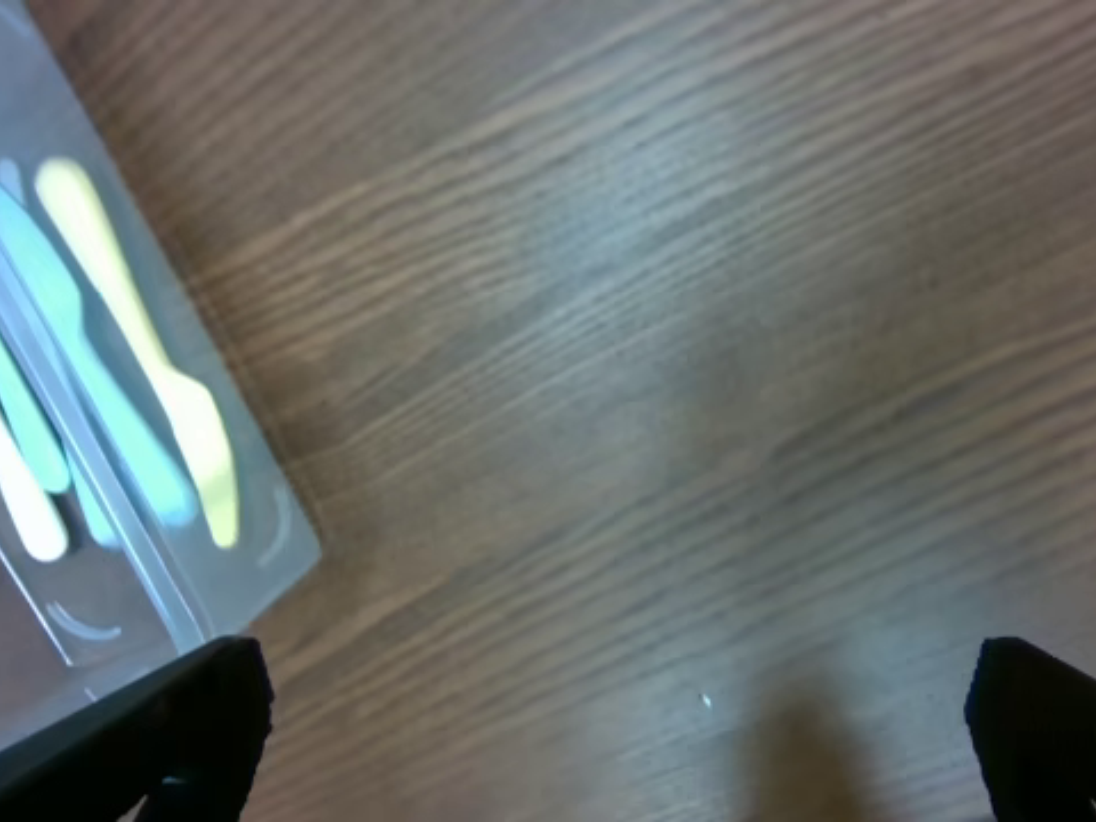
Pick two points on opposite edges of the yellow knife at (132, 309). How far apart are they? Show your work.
Real size ≈ 16.8 cm
Edges: (55, 157), (239, 520)
Apparent size = √((239 − 55)² + (520 − 157)²) = 407 px
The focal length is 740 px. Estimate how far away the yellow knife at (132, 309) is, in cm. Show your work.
Depth = focal length × real size / apparent size = 740 × 16.8 / 407 = 30.5 cm
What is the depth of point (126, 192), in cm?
31.2
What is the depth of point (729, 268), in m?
0.279
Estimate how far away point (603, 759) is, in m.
0.327
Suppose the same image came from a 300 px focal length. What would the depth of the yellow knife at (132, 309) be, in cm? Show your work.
Depth = focal length × real size / apparent size = 300 × 16.8 / 407 = 12.4 cm
